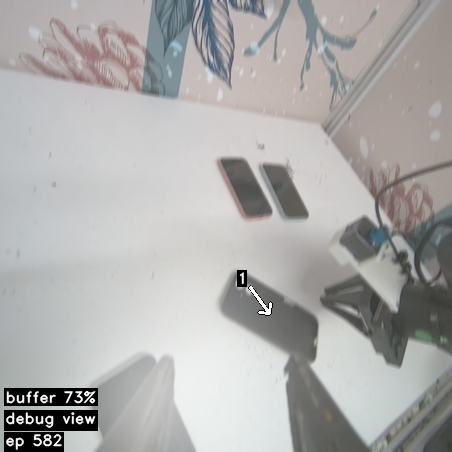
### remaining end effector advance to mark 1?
around 229 mm

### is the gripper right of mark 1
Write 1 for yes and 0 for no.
0

